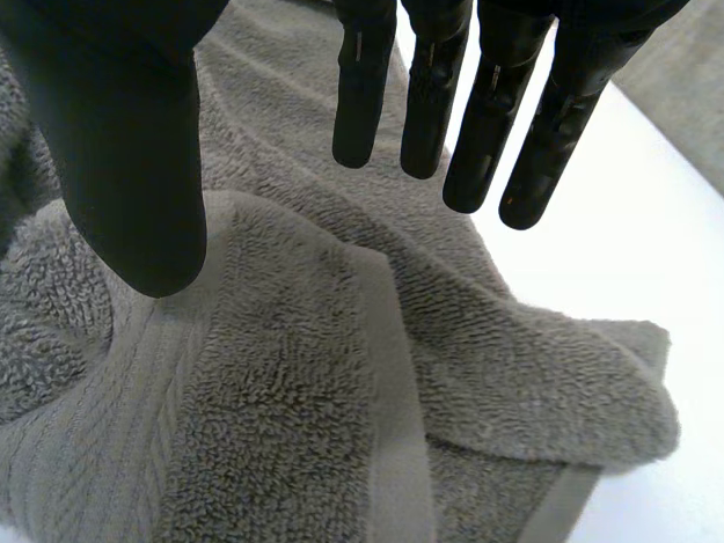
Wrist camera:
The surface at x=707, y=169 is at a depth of 53.6 cm.
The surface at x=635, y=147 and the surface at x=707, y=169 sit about 10.5 cm from each other.
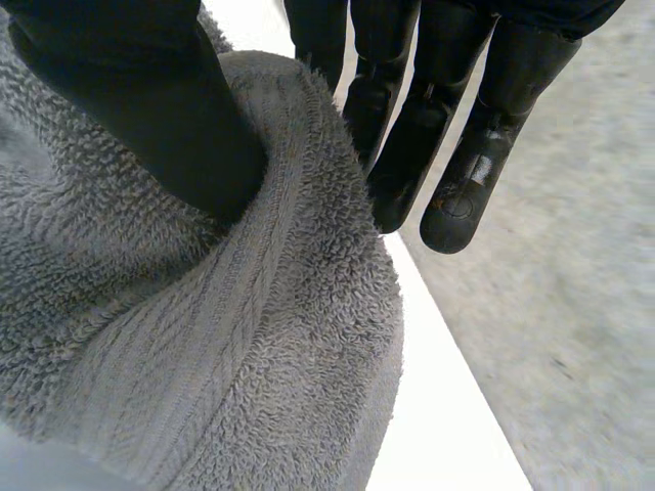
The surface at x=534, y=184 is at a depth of 50.9 cm.
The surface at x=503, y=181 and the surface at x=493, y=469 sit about 35.9 cm from each other.
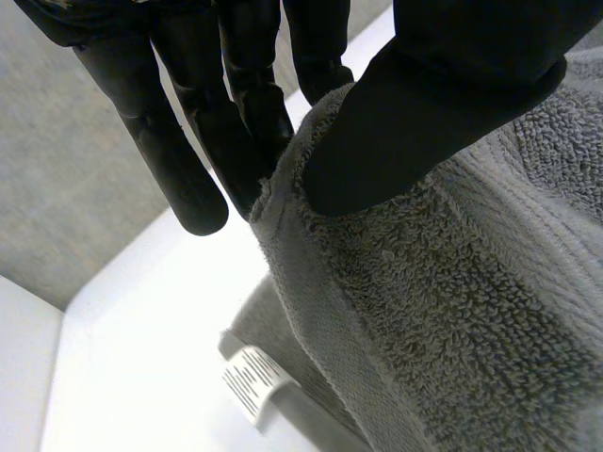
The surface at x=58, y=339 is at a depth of 53.1 cm.
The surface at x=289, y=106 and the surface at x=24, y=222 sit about 45.9 cm from each other.
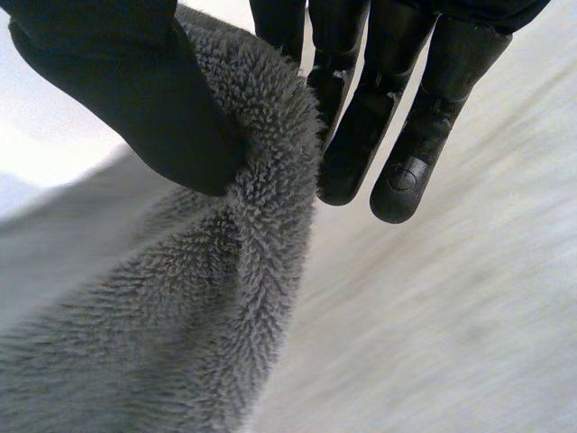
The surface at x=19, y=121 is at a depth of 67.6 cm.
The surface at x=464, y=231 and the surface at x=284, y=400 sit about 40.0 cm from each other.
